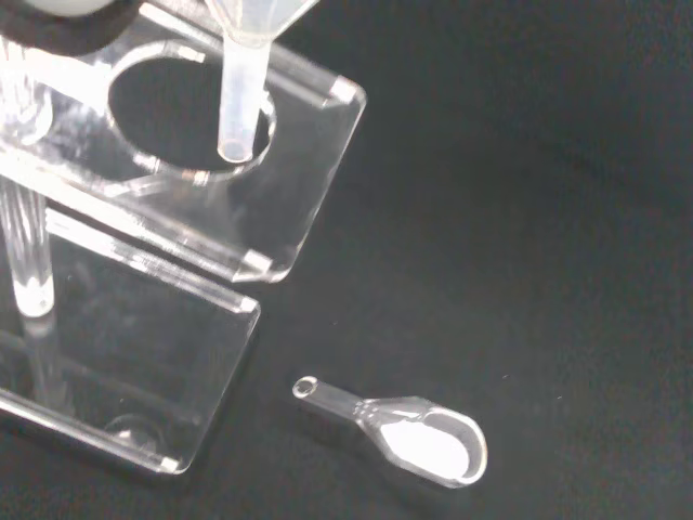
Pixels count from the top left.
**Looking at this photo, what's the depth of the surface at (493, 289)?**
421 mm

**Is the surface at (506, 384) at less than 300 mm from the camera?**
No

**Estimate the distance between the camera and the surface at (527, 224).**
460 mm

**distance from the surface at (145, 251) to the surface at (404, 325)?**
150 mm

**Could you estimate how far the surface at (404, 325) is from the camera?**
386 mm

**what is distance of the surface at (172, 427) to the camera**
315 mm

